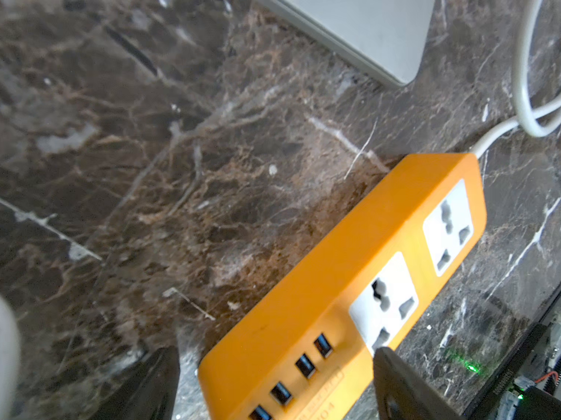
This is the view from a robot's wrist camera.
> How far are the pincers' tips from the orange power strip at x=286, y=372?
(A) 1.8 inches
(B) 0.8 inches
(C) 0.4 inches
(C) 0.4 inches
